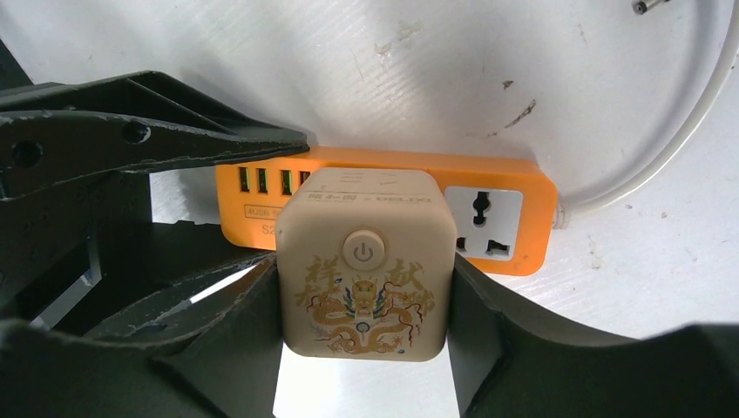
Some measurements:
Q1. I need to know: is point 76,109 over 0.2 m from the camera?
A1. no

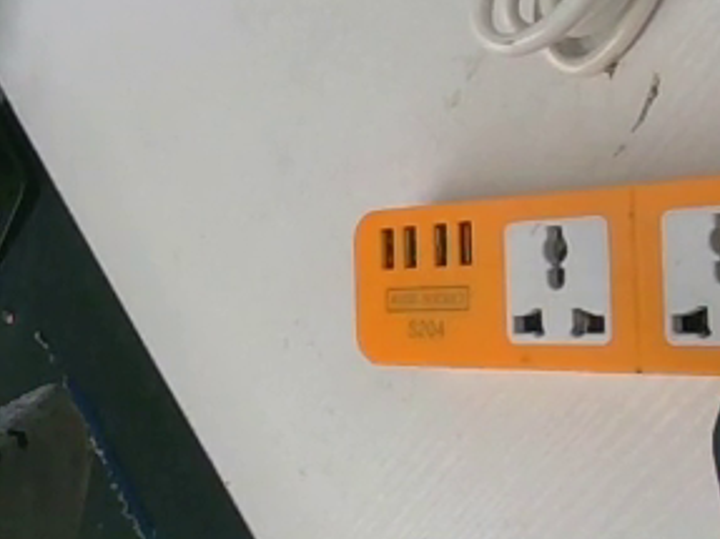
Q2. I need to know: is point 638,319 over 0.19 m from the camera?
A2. yes

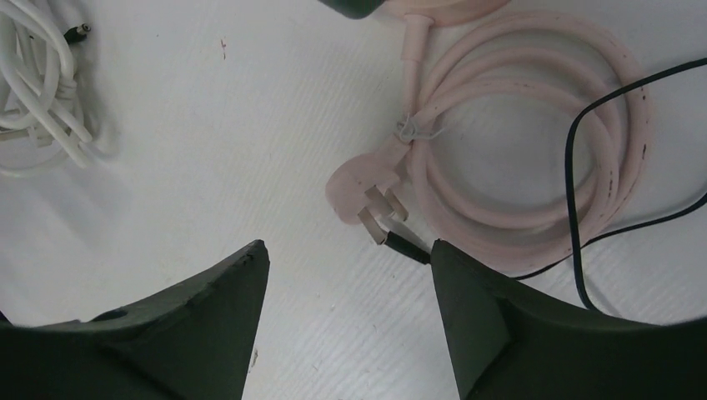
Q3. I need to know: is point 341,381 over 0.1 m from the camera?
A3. yes

